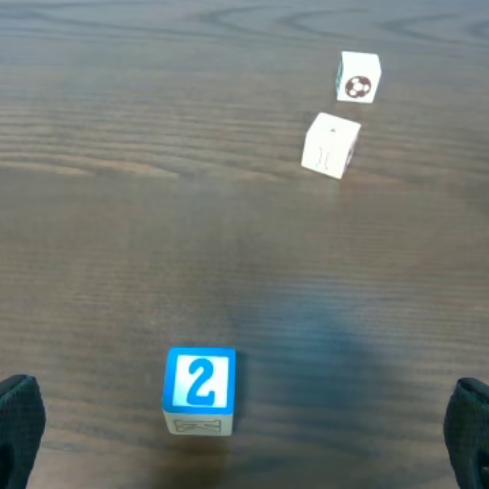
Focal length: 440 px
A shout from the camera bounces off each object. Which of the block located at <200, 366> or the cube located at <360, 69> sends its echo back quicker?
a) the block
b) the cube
a
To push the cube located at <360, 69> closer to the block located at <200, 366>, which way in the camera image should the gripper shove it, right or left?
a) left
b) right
a
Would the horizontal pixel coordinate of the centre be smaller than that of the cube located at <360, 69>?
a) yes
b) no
a
